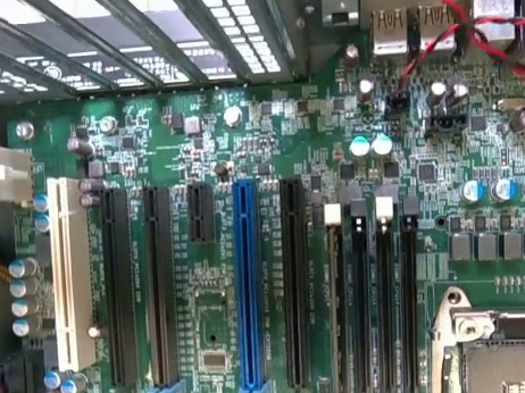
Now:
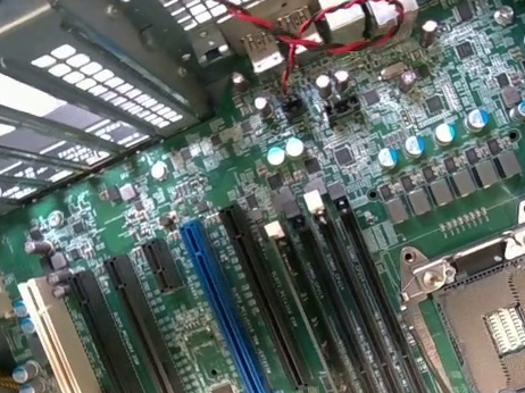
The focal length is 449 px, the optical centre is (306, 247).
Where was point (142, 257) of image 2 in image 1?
[183, 197]
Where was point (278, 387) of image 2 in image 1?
[272, 377]
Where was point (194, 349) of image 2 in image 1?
[202, 308]
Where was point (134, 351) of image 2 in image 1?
[140, 287]
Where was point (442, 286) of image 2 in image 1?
[476, 339]
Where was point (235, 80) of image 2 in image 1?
[349, 52]
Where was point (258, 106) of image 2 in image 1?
[362, 89]
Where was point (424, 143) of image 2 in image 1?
[514, 190]
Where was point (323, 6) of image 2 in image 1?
[477, 12]
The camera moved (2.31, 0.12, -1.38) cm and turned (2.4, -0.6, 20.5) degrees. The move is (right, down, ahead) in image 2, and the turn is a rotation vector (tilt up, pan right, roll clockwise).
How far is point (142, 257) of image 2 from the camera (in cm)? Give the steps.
In image 1: (183, 197)
Lens distortion: small
Corrected for the turn = (183, 197) rotated by (-2.4, 0.6, -20.5) degrees = (182, 261)
Disparity in x = 182 - 142 = 40 px
Pixels from centre = 182 - 306 = -124 px
Depth = (focal length * move right - pixels from centre * move ahead) / disparity = (449 * 2.31 - (-124) * (-1.38)) / 40 = (1037.19 - 171.12) / 40 = 866.07 / 40 = 21.7 cm
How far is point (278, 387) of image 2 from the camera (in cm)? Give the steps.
In image 1: (272, 377)
Lens distortion: small
Corrected for the turn = (272, 377) rotated by (-2.4, 0.6, -20.5) degrees = (328, 400)
Disparity in x = 328 - 278 = 50 px
Pixels from centre = 328 - 306 = 22 px
Depth = (focal length * move right - pixels from centre * move ahead) / disparity = (449 * 2.31 - 22 * (-1.38)) / 50 = (1037.19 - (-30.36)) / 50 = 1067.55 / 50 = 21.4 cm
